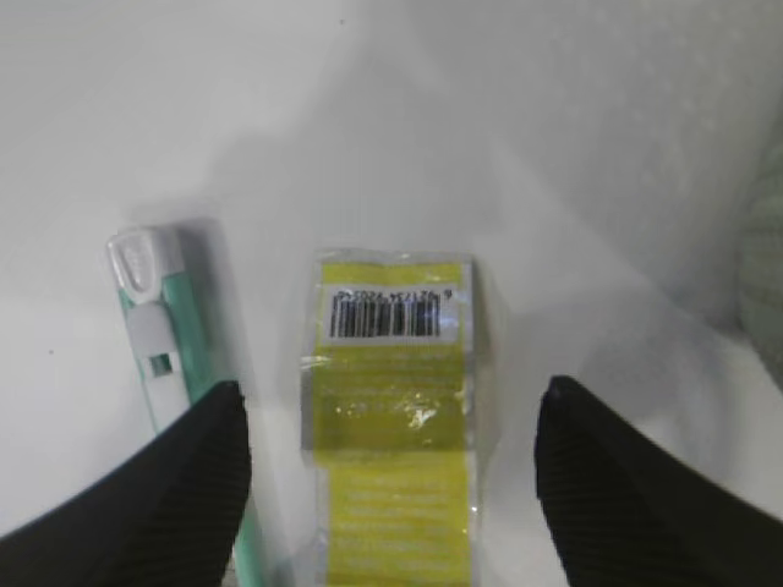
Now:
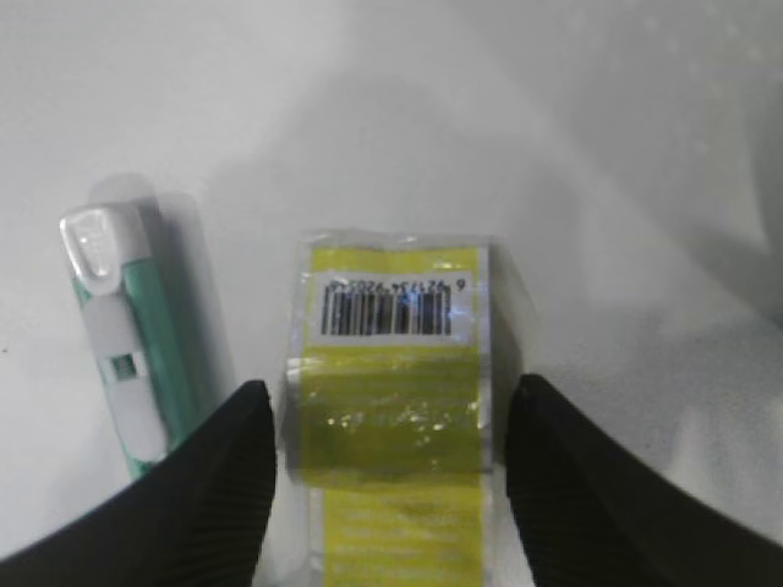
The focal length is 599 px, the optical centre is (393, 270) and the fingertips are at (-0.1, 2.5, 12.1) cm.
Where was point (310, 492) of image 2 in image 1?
[318, 474]
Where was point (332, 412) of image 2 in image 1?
[339, 402]
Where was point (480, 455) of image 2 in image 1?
[465, 437]
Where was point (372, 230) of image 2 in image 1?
[373, 248]
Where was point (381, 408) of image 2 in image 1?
[381, 398]
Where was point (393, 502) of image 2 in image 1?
[390, 481]
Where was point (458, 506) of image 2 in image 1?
[446, 484]
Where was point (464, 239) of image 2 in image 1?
[450, 256]
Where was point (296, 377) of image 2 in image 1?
[309, 372]
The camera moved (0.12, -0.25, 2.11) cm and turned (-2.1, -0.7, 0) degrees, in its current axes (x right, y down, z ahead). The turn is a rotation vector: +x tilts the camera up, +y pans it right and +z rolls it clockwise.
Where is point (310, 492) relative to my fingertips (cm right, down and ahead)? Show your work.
In image 1: (318, 474)
Lens distortion: small
Corrected for the turn = (318, 474) rotated by (2.1, 0.7, 0) degrees = (326, 450)
Parallax in y = 450 - 492 = -42 px
Pixels from centre = 450 - 270 = 180 px
Depth = (focal length × move down - pixels from centre × move ahead) / parallax = (599 × (-0.25) - 180 × 2.11) / (-42) = (-149.75 - 379.8) / (-42) = -529.55 / (-42) = 12.6 cm
Right of the camera = (x - centre x) × depth / focal length = (310 - 393) × 12.6 / 599 = -1.7 cm
Down from the camera = (y - centre y) × depth / focal length = (492 - 270) × 12.6 / 599 = 4.7 cm
From the fingertips = (right, down, depth) - fingertips = (-1.7, 4.7, 12.6) - (-0.1, 2.5, 12.1) = (-1.6, 2.2, 0.5) cm
Is that point where the fingertips would close? no
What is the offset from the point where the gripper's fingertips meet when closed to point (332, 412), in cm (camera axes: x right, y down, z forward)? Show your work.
In image 1: (339, 402)
Lens distortion: small
Corrected for the turn = (339, 402) rotated by (2.1, 0.7, 0) degrees = (347, 379)
Parallax in y = 379 - 412 = -33 px
Pixels from centre = 379 - 270 = 109 px
Depth = (focal length × move down - pixels from centre × move ahead) / parallax = (599 × (-0.25) - 109 × 2.11) / (-33) = (-149.75 - 229.99) / (-33) = -379.74 / (-33) = 11.5 cm
Right of the camera = (x - centre x) × depth / focal length = (332 - 393) × 11.5 / 599 = -1.2 cm
Down from the camera = (y - centre y) × depth / focal length = (412 - 270) × 11.5 / 599 = 2.7 cm
From the fingertips = (right, down, depth) - fingertips = (-1.2, 2.7, 11.5) - (-0.1, 2.5, 12.1) = (-1.1, 0.2, -0.6) cm
Is that point where the fingertips would close? yes
